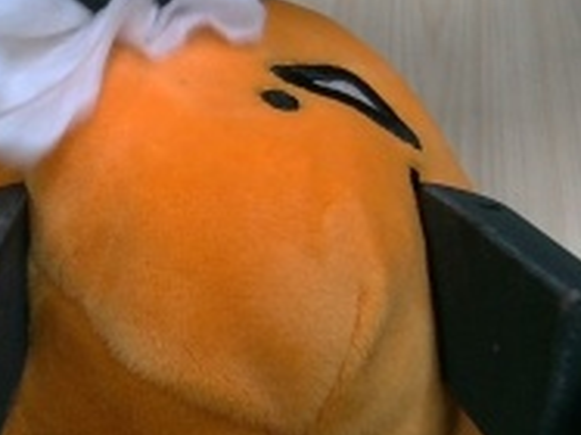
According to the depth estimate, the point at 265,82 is 10.8 centimetres from the camera.
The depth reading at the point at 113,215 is 7.8 centimetres.
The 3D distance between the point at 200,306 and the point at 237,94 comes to 4.0 centimetres.
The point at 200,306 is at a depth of 7.5 centimetres.
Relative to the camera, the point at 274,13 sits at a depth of 11.2 centimetres.
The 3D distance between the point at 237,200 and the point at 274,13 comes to 4.6 centimetres.
